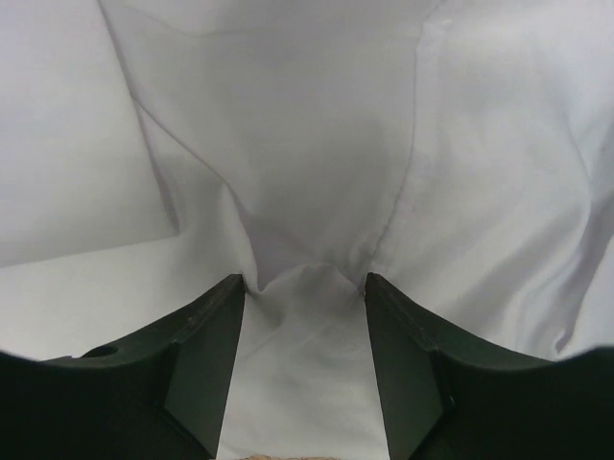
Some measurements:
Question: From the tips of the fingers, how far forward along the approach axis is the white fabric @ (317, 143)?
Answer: 2.9 centimetres along the approach axis.

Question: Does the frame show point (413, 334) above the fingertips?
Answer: No.

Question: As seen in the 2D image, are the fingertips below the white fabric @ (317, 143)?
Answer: Yes.

